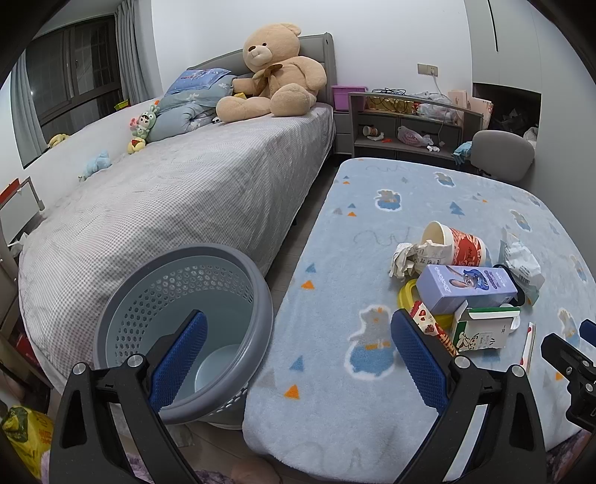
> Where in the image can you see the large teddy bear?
(276, 75)
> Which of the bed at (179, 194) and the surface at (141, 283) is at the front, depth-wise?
the surface at (141, 283)
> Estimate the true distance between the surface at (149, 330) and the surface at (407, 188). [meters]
0.583 metres
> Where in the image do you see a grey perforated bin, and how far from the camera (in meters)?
(179, 298), 0.365 metres
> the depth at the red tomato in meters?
not in view
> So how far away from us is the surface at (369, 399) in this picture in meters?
0.171 metres
